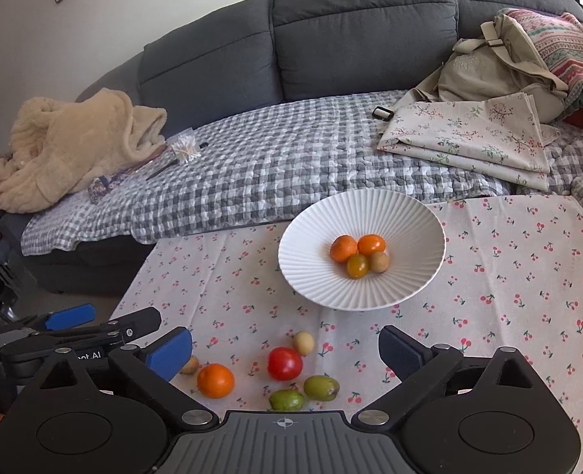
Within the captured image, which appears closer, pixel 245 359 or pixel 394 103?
pixel 245 359

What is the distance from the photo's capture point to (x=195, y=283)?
1.549 ft

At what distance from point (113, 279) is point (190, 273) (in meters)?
0.535

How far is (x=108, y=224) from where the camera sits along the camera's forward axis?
691 mm

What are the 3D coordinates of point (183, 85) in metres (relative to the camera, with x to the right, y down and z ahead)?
(-0.392, -0.567, 0.964)

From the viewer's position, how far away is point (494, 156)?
1.278 feet

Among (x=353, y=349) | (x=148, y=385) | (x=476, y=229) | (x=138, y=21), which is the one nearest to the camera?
(x=148, y=385)

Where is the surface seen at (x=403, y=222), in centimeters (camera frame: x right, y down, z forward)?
(15.6, -2.2, 39.9)

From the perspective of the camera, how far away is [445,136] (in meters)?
0.447

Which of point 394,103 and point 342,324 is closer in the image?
point 342,324

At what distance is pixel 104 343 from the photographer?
0.509 feet

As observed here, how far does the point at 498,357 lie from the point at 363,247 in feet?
1.023

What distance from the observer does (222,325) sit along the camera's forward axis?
1.283 ft

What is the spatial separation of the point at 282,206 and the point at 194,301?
0.213 m

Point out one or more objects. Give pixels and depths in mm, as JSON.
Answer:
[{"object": "ribbed white ceramic bowl", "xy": [310, 277], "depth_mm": 369}, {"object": "glossy red tomato", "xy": [284, 363], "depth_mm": 293}]

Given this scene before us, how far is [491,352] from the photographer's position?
0.247 metres

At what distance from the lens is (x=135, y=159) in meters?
0.926

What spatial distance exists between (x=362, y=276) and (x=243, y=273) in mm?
183
